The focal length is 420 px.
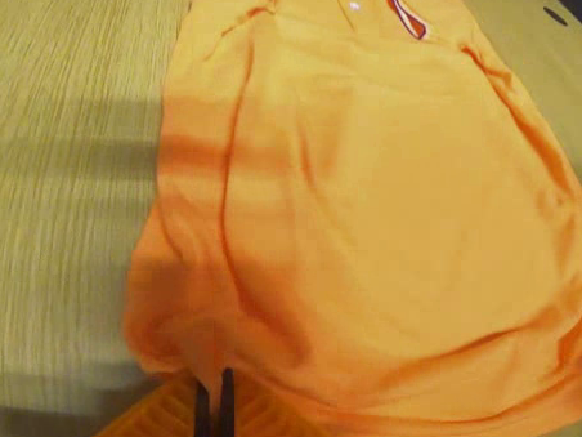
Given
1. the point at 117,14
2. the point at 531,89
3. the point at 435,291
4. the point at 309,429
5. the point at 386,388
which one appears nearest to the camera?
the point at 309,429

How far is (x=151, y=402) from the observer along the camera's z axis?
115mm

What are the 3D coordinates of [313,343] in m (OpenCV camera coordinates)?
(0.011, 0.061, 0.172)

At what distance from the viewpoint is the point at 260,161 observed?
8.43 inches

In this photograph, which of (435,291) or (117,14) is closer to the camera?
(435,291)

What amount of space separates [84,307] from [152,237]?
48mm

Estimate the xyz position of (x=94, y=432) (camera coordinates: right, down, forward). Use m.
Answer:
(-0.076, 0.103, 0.135)

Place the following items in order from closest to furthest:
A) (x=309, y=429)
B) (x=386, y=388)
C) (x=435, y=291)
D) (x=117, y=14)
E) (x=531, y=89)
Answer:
(x=309, y=429)
(x=386, y=388)
(x=435, y=291)
(x=117, y=14)
(x=531, y=89)

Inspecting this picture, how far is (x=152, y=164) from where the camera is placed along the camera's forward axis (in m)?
0.20

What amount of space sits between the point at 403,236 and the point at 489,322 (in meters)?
0.07

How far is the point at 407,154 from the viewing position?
24.6 cm

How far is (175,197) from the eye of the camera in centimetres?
19.4

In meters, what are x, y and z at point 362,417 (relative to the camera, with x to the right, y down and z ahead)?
(0.036, 0.099, 0.163)

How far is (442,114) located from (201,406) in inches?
10.23

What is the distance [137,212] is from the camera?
0.615 feet

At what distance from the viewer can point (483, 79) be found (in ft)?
1.05

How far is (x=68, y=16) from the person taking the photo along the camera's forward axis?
0.799ft

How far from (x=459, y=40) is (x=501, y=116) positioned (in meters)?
0.11

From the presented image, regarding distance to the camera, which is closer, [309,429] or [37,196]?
[309,429]

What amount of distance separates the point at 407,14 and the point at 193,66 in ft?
0.76

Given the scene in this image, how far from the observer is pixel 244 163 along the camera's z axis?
21.1 cm

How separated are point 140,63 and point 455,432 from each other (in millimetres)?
302

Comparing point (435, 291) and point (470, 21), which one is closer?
point (435, 291)
